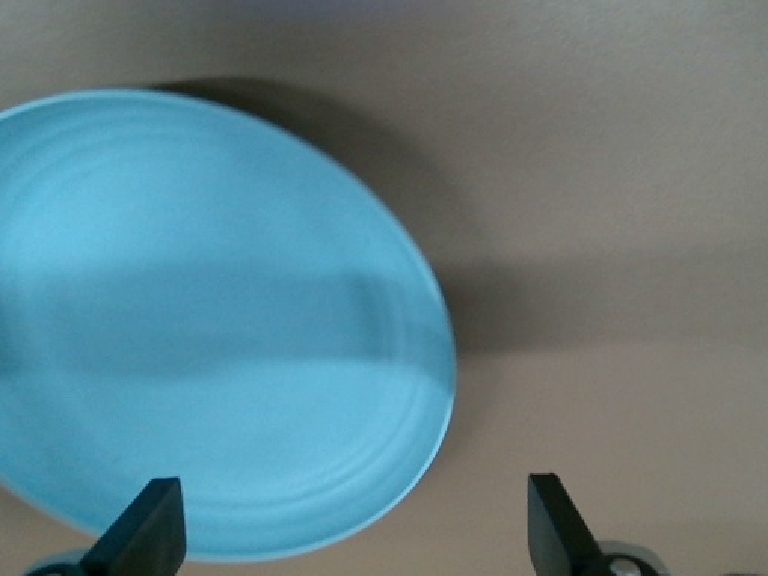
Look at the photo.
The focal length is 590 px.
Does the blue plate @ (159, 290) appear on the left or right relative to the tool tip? left
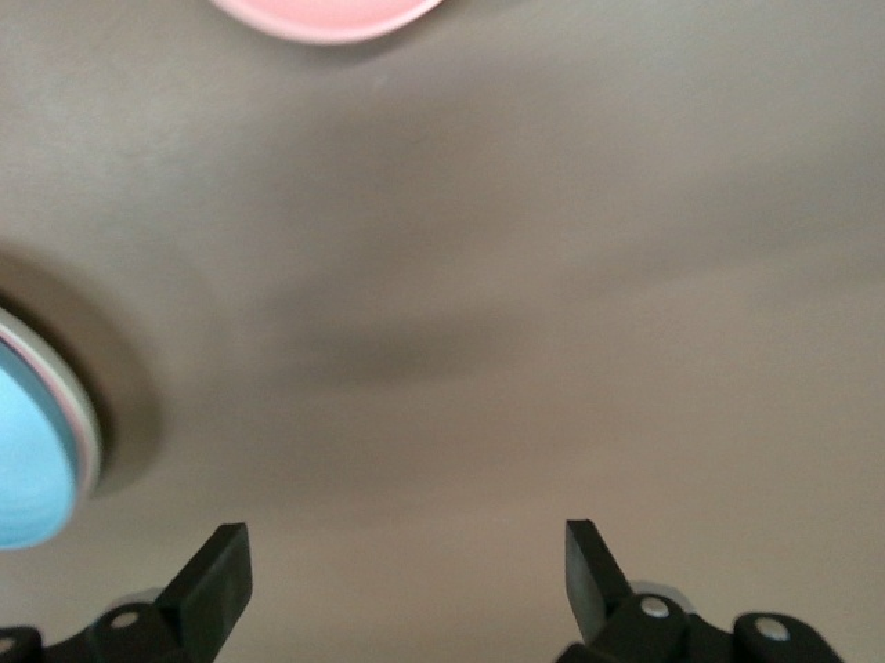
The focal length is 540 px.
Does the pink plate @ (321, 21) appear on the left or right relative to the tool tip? left
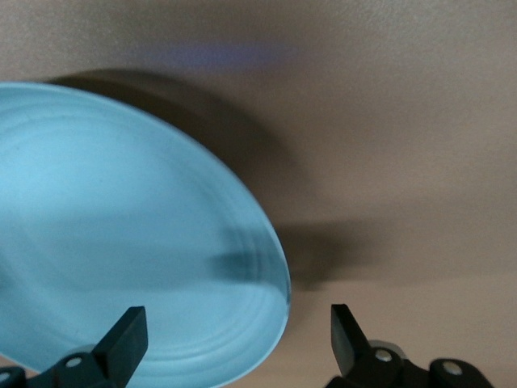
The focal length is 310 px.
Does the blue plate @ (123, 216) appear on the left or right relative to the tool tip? left
